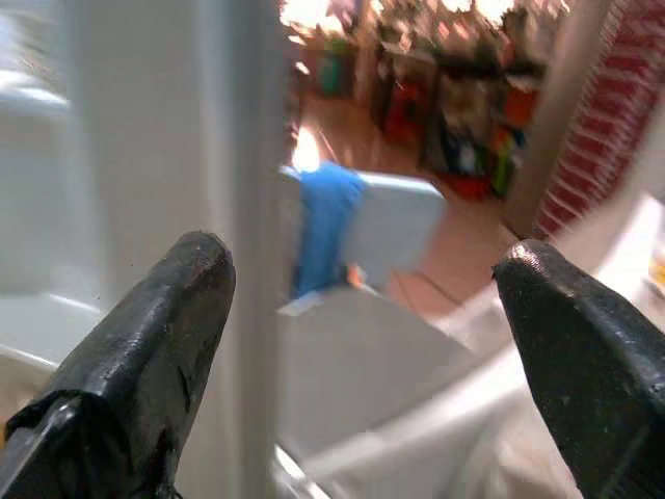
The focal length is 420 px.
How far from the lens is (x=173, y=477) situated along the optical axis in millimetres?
70

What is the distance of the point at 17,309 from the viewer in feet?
1.11

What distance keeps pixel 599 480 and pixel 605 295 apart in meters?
0.03

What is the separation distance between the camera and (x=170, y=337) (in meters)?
0.07

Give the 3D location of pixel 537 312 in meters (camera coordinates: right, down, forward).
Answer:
(0.041, 0.013, 0.084)

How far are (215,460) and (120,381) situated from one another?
280 mm

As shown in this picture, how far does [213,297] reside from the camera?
8.6cm

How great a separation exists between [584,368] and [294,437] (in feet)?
1.51

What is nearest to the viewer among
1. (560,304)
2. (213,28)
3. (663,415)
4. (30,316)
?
(663,415)

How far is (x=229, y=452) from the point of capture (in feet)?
0.99

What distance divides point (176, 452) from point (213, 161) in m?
0.17

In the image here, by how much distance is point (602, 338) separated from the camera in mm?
66

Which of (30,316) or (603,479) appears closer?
(603,479)

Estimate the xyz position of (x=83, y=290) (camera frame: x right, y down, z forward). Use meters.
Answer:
(-0.203, 0.037, 0.342)

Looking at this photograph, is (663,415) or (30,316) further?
(30,316)

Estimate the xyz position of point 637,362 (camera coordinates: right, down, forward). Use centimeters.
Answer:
(4.4, 1.7, 6.0)

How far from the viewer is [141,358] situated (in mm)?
60

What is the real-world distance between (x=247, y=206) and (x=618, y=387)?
0.19 metres

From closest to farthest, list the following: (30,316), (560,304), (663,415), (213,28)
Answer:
(663,415) → (560,304) → (213,28) → (30,316)

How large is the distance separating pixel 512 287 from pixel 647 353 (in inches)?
1.35

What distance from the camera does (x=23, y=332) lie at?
319mm

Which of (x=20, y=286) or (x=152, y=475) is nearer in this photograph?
(x=152, y=475)

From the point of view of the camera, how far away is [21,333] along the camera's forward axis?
317mm
